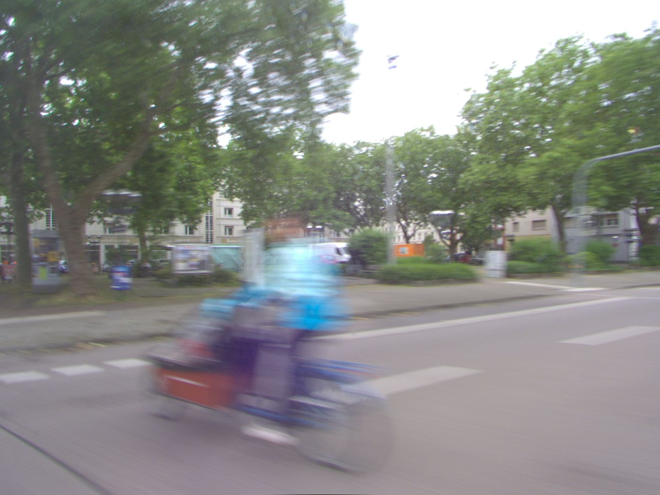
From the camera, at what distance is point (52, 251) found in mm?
17915

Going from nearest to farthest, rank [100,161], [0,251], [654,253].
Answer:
1. [100,161]
2. [654,253]
3. [0,251]

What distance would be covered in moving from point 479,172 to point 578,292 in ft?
92.9

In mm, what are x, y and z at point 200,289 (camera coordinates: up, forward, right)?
(-1778, 17552, -5669)

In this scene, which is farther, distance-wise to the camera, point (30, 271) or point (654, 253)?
point (654, 253)

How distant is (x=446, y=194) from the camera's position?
5742 cm

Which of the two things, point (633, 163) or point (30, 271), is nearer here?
point (30, 271)

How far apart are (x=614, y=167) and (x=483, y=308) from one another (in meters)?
27.9

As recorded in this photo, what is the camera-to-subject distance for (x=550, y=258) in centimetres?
2477

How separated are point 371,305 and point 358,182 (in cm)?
3917

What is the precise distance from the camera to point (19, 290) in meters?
19.3

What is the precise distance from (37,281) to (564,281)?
26051 millimetres

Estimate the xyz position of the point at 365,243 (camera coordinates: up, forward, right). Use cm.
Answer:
(23, 2699, 237)

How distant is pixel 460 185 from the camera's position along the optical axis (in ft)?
156

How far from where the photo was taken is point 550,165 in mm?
34937

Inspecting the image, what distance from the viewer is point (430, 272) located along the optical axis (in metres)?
19.5

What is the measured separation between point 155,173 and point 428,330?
1935 centimetres

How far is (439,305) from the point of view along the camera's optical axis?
12.8 meters

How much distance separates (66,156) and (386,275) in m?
17.4

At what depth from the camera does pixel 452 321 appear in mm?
10566

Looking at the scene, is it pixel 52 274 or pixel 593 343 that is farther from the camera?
pixel 52 274

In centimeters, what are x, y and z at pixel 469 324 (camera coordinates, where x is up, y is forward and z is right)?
(-180, 989, 339)

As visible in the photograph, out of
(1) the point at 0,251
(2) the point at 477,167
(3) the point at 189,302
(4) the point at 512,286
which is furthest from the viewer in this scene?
(1) the point at 0,251
